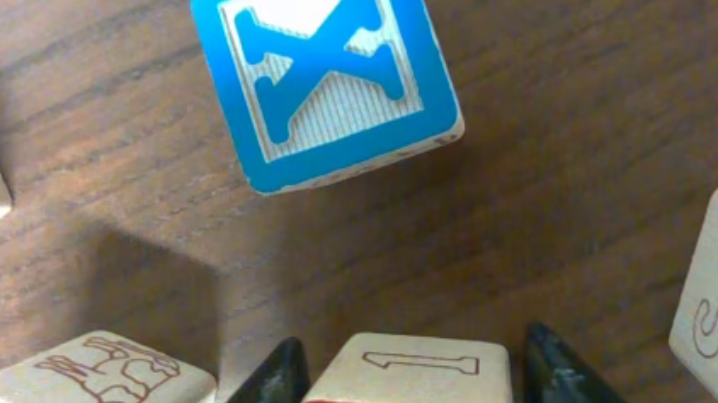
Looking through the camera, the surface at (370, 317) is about 10.5 centimeters away.
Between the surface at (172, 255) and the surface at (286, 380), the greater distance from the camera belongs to the surface at (172, 255).
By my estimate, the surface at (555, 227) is 9.7 centimeters from the camera.
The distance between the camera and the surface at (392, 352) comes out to 9.3 centimeters.
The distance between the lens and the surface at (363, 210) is 10.5 centimeters.
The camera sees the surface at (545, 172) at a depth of 9.6 centimeters.
